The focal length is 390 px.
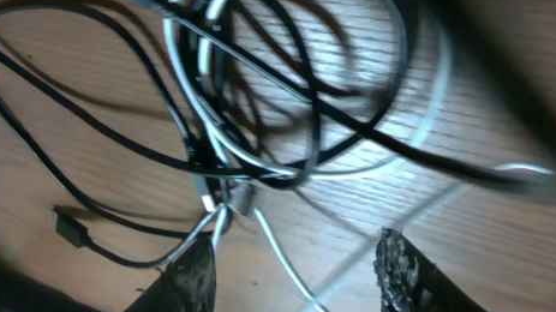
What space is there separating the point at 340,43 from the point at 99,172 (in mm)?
177

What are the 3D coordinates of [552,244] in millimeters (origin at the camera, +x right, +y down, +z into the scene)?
(110, 35, 154)

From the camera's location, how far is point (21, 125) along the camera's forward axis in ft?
0.79

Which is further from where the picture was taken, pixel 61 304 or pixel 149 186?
pixel 61 304

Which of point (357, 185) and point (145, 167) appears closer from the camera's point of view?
point (357, 185)

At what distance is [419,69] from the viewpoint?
12.8cm

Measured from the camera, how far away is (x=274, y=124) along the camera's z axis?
16.6 centimetres

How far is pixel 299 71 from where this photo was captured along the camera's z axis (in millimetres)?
146

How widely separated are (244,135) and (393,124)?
0.07 meters

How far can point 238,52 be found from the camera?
0.14 m

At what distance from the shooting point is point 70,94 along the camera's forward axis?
0.669ft

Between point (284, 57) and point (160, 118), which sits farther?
point (160, 118)

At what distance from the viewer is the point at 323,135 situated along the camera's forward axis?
16.1 centimetres

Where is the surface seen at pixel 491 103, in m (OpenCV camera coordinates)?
(0.072, -0.018, 0.127)

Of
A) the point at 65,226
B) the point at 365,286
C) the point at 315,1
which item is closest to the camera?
the point at 315,1

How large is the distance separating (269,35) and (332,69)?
0.085 ft

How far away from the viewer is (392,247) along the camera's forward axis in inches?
3.43

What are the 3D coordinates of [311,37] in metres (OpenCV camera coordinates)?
(0.012, -0.042, 0.135)

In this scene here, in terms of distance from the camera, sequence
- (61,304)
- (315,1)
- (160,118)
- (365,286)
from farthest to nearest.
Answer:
1. (61,304)
2. (365,286)
3. (160,118)
4. (315,1)

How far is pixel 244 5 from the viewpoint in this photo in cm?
13.7

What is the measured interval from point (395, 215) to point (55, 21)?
0.579 feet

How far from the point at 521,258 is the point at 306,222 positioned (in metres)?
0.10

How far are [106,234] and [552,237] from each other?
274 millimetres
